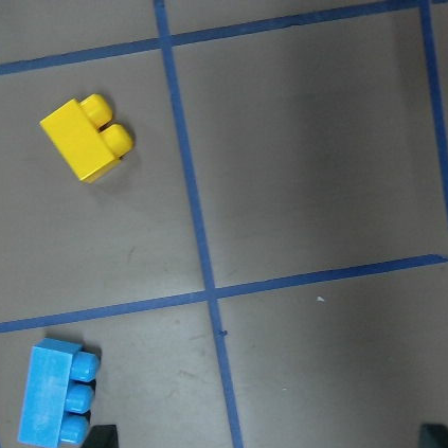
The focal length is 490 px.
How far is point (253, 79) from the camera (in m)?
0.456
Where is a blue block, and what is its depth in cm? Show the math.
Location: (55, 399)
Opposite edges: (50, 447), (67, 342)
Apparent size = √((67 - 50)² + (447 - 342)²) = 106 px
True size ≈ 9.8 cm
Depth = focal length × true size / apparent size = 490 × 9.8 / 106 = 45.3 cm
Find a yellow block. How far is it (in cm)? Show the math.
Location: (93, 148)
Opposite edges: (65, 103), (112, 167)
Apparent size = √((112 - 65)² + (167 - 103)²) = 79 px
True size ≈ 6.7 cm
Depth = focal length × true size / apparent size = 490 × 6.7 / 79 = 41.6 cm
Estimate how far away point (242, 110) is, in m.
0.458
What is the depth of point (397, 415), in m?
0.488
